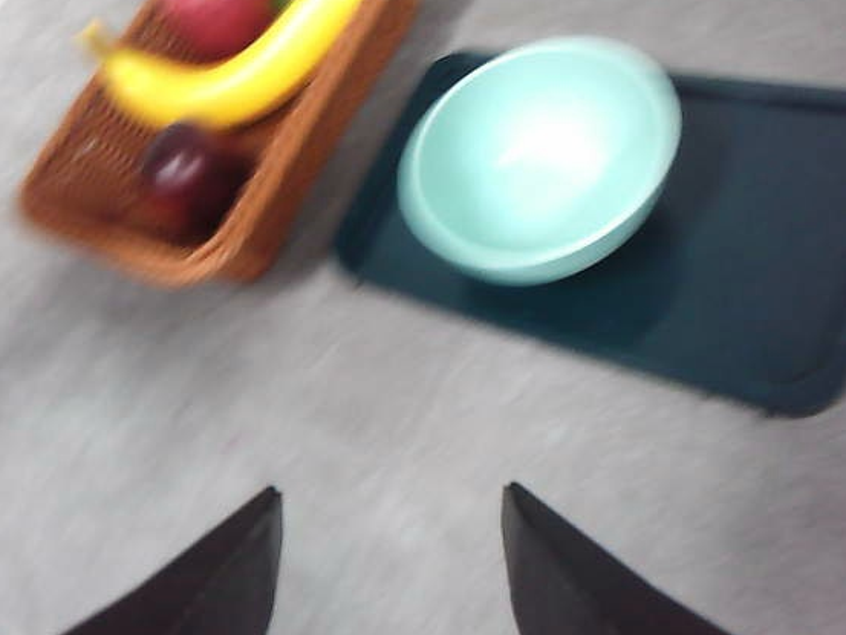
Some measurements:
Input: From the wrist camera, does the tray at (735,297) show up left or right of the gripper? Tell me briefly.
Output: Right, no doubt.
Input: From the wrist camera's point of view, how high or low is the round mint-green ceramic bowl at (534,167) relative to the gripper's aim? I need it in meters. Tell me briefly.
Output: 0.025 m up relative to the gripper axis.
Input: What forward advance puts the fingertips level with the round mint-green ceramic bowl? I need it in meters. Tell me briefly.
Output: About 0.276 m.
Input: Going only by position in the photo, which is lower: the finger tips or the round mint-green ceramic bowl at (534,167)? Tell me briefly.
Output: In the photo, the finger tips appear lower than the round mint-green ceramic bowl at (534,167).
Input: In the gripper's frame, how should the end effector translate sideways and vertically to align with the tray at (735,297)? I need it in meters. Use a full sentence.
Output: Move the gripper 0.155 m to the right and 0.022 m down.
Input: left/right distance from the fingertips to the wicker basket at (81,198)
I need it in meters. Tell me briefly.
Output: From here, 0.205 m to the left.
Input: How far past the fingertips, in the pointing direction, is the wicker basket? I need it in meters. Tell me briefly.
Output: Around 0.363 m to go.
